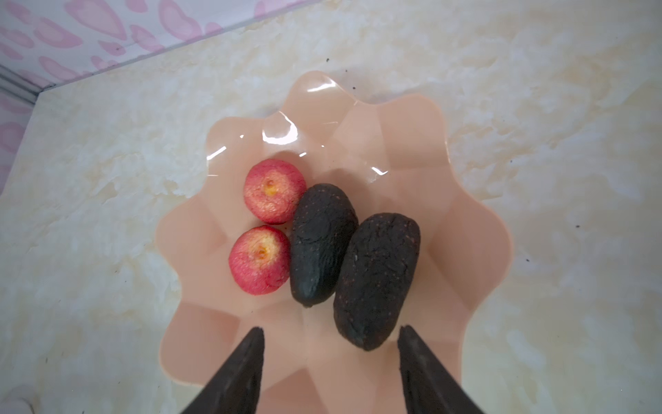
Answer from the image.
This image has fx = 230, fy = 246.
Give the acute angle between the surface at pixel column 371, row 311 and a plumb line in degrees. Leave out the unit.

79

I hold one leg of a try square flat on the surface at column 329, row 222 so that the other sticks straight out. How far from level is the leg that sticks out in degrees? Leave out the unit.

71

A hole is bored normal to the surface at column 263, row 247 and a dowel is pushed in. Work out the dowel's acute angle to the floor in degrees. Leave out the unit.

63

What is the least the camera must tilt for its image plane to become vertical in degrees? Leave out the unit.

69

